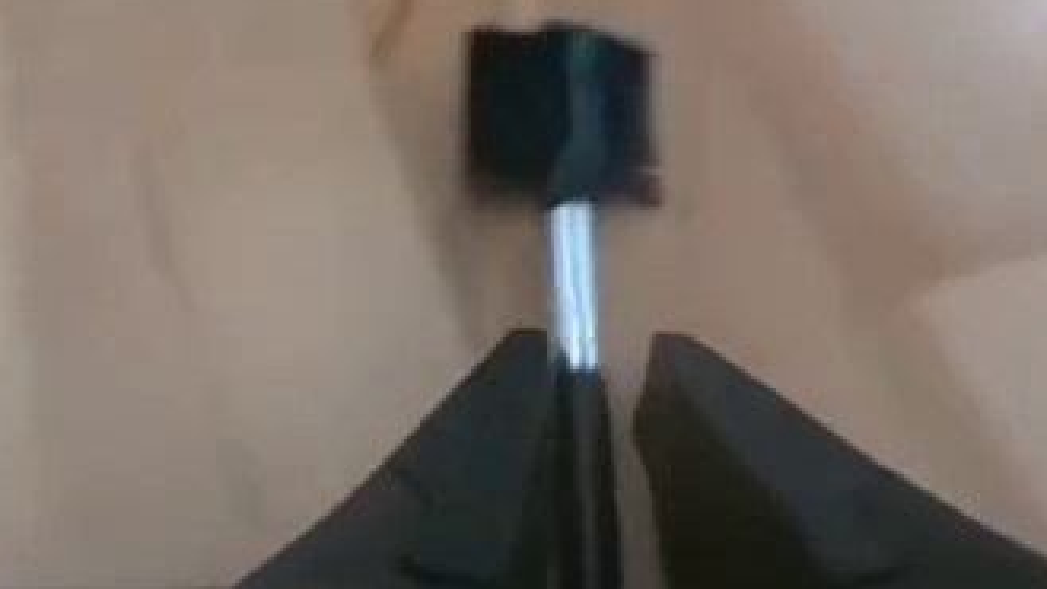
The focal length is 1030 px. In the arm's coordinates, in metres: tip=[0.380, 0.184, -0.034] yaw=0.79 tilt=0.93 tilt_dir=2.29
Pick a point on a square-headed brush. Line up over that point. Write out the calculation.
Square-headed brush: at (561, 148)
Going straight down, the gripper lands at: (612, 378)
Gap right in the picture ≈ -0.007 m
Gap up in the picture ≈ 0.016 m
Picture right, in the arm's axes = (cos(yaw), sin(yaw)) = (cos(0.79), sin(0.79)) = (0.704, 0.710)
Picture up, in the arm's axes = (-sin(yaw), cos(yaw)) = (-0.710, 0.704)
Move = gap right * picture right + gap up * picture up = -0.007 * (0.704, 0.710) + 0.016 * (-0.710, 0.704) = (-0.016, 0.006) m
New position = tip + move = (0.380, 0.184) + (-0.016, 0.006) = (0.364, 0.190) m
Distance to move = sqrt((-0.016)^2 + 0.006^2) = 0.017 m
Lined up before the move (within 0.02 m)? 0.017 < 0.02, so yes
